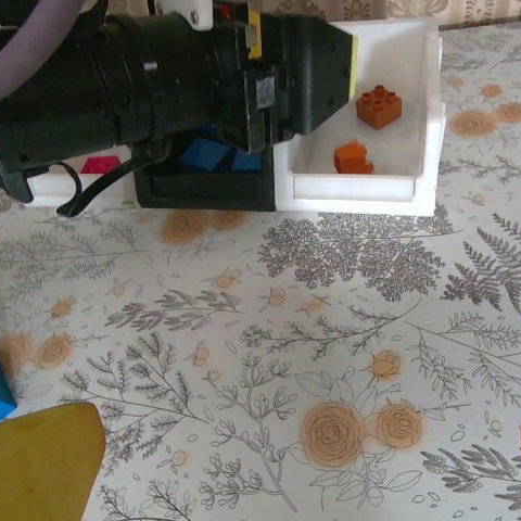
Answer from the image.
**Hey, is the black container located at (202,194) within 0.1 metres of your fingertips right now? (yes/no)**
no

